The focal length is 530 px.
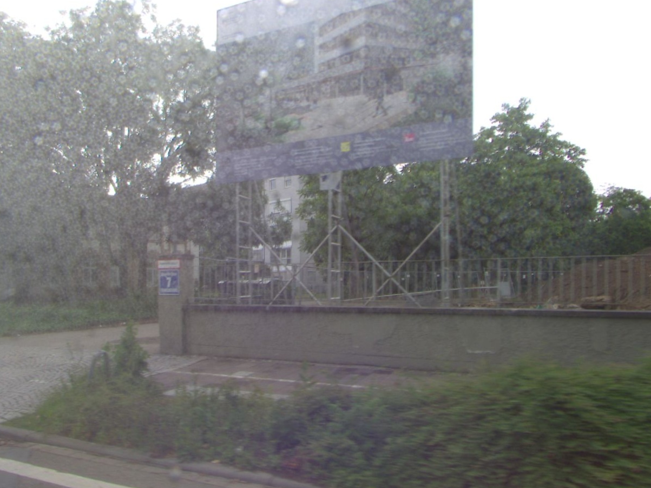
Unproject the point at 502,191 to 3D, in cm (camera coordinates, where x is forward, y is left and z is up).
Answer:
(3416, -1052, 295)

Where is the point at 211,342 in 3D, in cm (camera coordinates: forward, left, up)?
(1017, 223, -185)

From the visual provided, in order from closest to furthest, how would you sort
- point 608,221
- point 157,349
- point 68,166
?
point 157,349, point 68,166, point 608,221

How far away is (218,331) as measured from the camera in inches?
398

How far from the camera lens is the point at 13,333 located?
1354cm

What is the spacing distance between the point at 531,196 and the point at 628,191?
156ft

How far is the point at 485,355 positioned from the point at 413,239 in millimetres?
34748

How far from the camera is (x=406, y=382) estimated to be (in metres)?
7.91

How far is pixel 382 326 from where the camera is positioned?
8.97 metres

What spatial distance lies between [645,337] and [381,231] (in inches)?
1233

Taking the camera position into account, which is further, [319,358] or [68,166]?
[68,166]

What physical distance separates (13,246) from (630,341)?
79.0 ft

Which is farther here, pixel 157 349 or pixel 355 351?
pixel 157 349

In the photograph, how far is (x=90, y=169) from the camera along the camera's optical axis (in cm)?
1998

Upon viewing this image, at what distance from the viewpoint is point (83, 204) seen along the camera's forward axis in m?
18.9

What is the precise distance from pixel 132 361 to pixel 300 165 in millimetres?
5032

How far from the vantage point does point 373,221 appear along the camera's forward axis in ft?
127

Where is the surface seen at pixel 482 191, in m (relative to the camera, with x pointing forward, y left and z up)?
(33.01, -9.05, 2.92)

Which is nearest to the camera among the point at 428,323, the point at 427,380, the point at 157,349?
the point at 427,380

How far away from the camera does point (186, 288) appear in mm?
10535

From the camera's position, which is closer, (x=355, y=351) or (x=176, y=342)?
(x=355, y=351)

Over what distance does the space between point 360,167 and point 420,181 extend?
36471mm

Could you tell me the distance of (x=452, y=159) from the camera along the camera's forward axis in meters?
9.33
